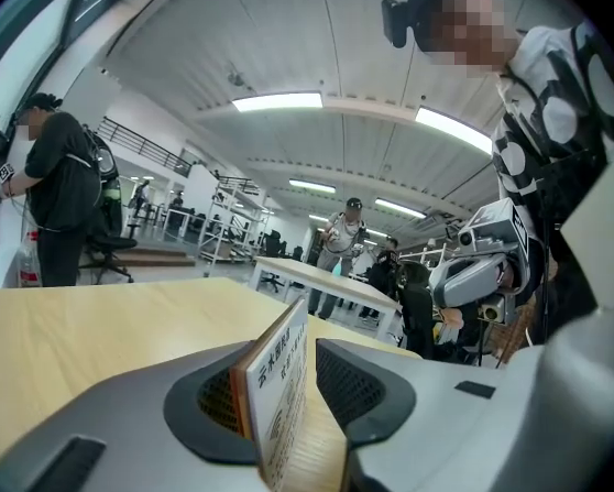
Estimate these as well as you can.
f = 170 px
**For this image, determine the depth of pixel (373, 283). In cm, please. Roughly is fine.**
306 cm

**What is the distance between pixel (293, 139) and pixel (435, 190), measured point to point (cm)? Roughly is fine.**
297 cm

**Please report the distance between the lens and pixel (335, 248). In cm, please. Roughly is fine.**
196 cm

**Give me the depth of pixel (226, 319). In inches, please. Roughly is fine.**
10 in

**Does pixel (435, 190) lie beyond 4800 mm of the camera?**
No

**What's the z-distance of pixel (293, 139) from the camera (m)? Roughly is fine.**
2.85 m

